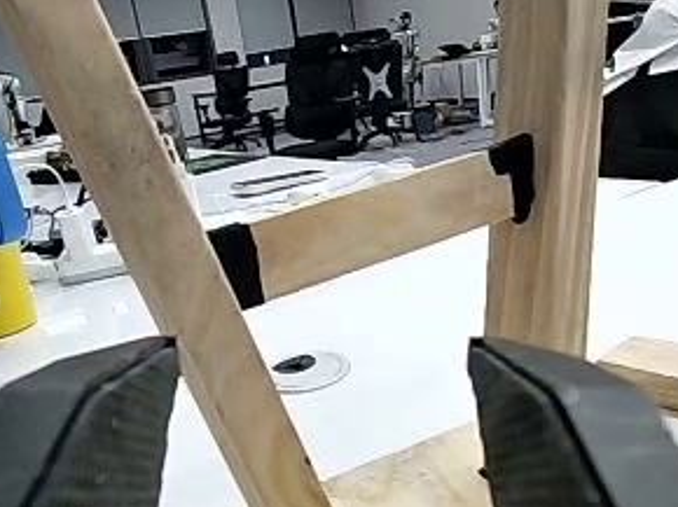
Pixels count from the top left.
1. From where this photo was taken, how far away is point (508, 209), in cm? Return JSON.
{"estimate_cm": 24.2}
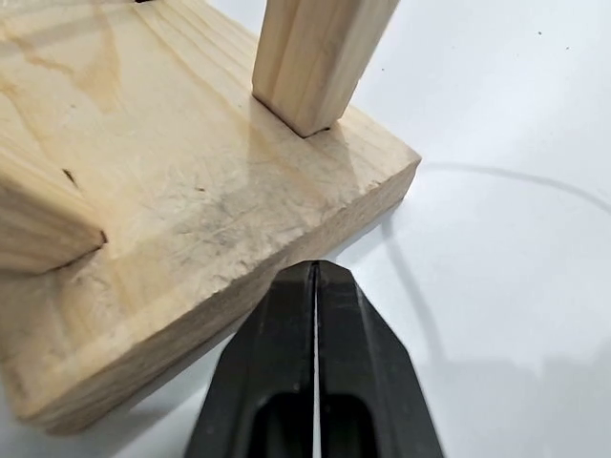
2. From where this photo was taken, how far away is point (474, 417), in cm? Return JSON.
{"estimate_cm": 9.5}
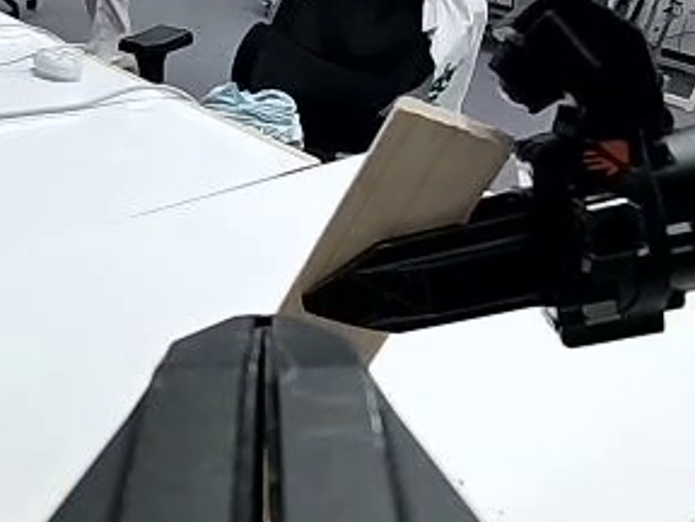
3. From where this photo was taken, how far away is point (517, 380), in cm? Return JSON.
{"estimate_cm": 49.9}
